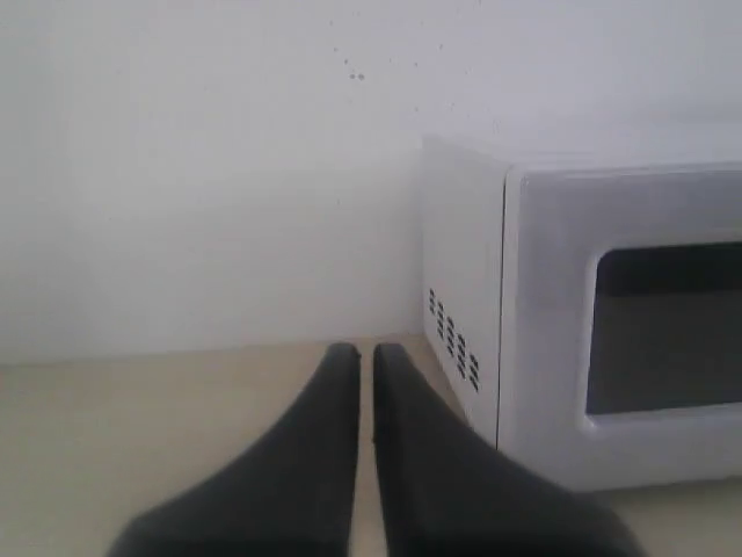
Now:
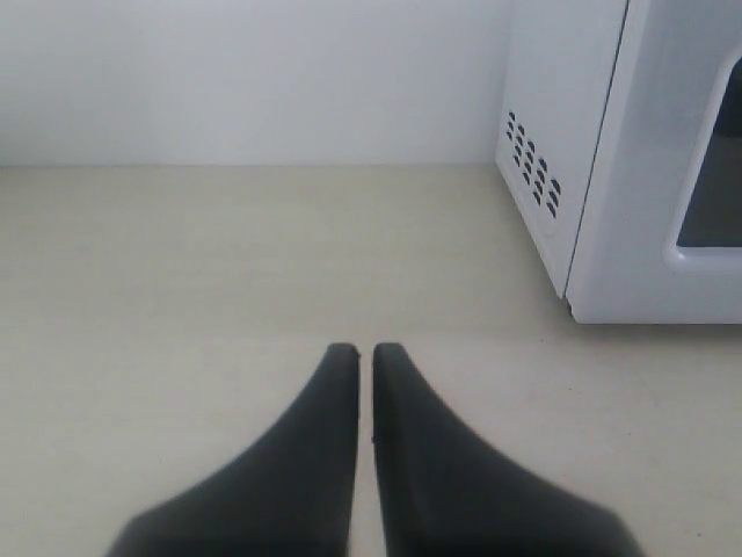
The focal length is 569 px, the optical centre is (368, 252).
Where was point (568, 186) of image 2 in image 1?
[484, 362]
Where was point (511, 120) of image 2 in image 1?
[432, 296]
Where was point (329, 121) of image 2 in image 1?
[264, 305]
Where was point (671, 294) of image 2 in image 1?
[592, 461]
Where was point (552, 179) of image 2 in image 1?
[470, 355]
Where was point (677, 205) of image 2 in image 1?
[578, 377]
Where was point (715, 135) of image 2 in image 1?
[596, 311]
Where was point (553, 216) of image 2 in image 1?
[476, 389]
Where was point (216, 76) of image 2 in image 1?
[152, 270]
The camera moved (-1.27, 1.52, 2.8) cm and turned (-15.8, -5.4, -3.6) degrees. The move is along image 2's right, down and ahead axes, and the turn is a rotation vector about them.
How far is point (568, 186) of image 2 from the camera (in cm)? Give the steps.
In image 1: (484, 362)
Lens distortion: small
Corrected for the turn = (484, 362) rotated by (15.8, 5.4, 3.6) degrees = (537, 213)
Shift in x = 537 − 568 = -31 px
Pixels from centre = 537 − 368 = 169 px
Depth = (focal length × move right − pixels from centre × move ahead) / shift = (569 × (-1.27) − 169 × 2.8) / (-31) = (-722.63 − 473.2) / (-31) = -1195.83 / (-31) = 38.6 cm
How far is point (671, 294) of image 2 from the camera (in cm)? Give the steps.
In image 1: (592, 461)
Lens distortion: small
Corrected for the turn = (592, 461) rotated by (15.8, 5.4, 3.6) degrees = (631, 315)
Shift in x = 631 − 671 = -40 px
Pixels from centre = 631 − 368 = 263 px
Depth = (focal length × move right − pixels from centre × move ahead) / shift = (569 × (-1.27) − 263 × 2.8) / (-40) = (-722.63 − 736.4) / (-40) = -1459.03 / (-40) = 36.5 cm
